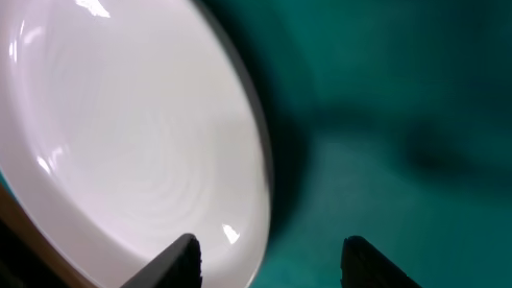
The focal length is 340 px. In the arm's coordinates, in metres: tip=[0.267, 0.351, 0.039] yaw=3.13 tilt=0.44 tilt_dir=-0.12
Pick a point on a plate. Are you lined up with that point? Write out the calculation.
Plate: at (110, 88)
Spot straight below the gripper: (318, 179)
Gap right in the picture ≈ -0.102 m
Gap up in the picture ≈ 0.026 m
Picture right, in the arm's axes = (cos(yaw), sin(yaw)) = (cos(3.13), sin(3.13)) = (-1.000, 0.012)
Picture up, in the arm's axes = (-sin(yaw), cos(yaw)) = (-0.012, -1.000)
Move = gap right * picture right + gap up * picture up = -0.102 * (-1.000, 0.012) + 0.026 * (-0.012, -1.000) = (0.102, -0.027) m
Target = tip + move = (0.267, 0.351) + (0.102, -0.027) = (0.369, 0.324) m
Distance to move = sqrt(0.102^2 + (-0.027)^2) = 0.106 m
Lined up (within 0.02 m)? 0.106 >= 0.02, so no
